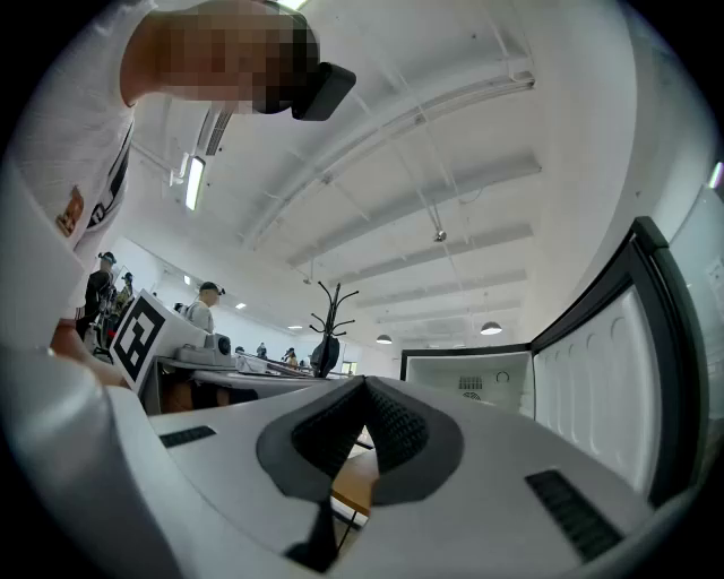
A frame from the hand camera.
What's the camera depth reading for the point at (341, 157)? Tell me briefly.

About 6.9 feet.

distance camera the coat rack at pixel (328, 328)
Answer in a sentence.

Its depth is about 4.5 feet.

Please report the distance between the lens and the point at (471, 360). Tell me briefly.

Roughly 1.6 feet.

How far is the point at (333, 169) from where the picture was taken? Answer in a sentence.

The depth is 7.6 feet.

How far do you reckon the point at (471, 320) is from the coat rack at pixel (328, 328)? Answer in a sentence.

It comes to 18.7 feet.

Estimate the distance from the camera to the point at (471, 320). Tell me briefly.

Estimated at 17.5 feet.

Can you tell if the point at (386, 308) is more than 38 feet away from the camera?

no

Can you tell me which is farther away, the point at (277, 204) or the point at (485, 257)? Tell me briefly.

The point at (485, 257).

